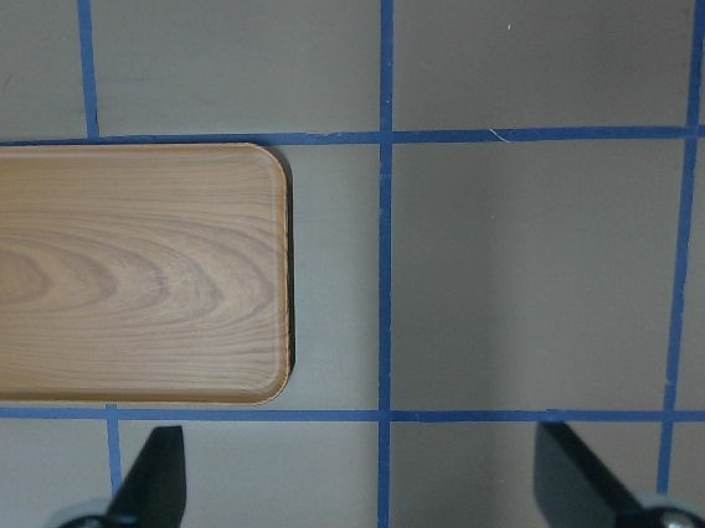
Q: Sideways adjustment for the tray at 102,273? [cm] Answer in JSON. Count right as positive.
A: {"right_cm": -19.4}
